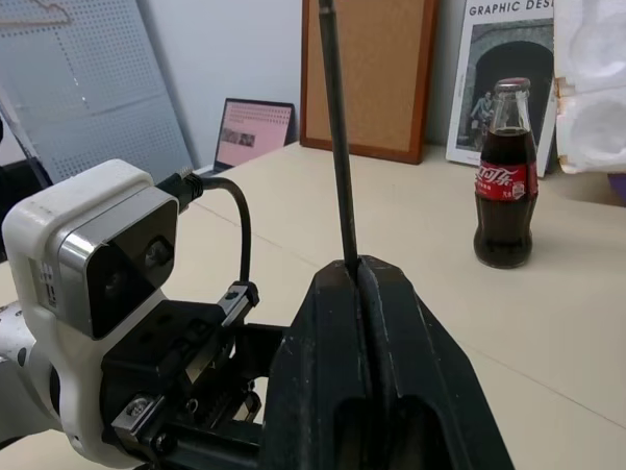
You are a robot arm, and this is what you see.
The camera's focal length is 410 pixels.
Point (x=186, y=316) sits 15.8 cm from the camera.
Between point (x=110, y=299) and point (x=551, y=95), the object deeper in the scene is point (x=551, y=95).
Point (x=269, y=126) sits 103.4 cm from the camera.
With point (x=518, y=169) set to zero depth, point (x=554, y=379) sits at -6.6 cm.
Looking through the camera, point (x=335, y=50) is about 9.2 cm away.
